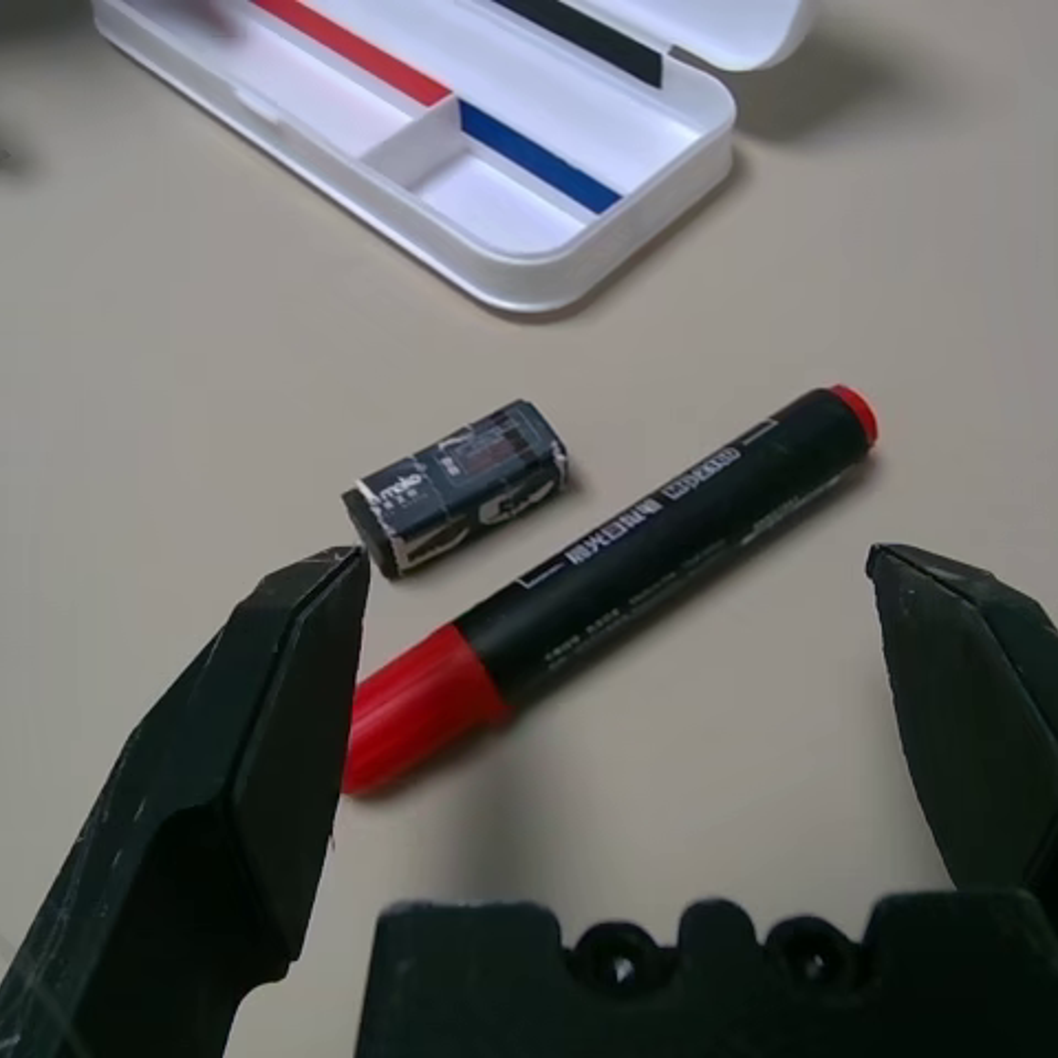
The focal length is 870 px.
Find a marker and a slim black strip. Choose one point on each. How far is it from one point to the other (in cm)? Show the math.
Marker: pixel (516, 640), depth ≈ 14.8 cm
Slim black strip: pixel (635, 65), depth ≈ 23.0 cm
Offset in the image plane ≈ 14.6 cm
Depth offset = 23.0 - 14.8 = 8.2 cm
Total distance = √(offset in the image plane² + depth offset²) = √(14.6² + 8.2²) = 16.7 cm
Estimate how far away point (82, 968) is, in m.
0.060
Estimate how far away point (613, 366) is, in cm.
19.6
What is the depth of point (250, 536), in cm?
17.6
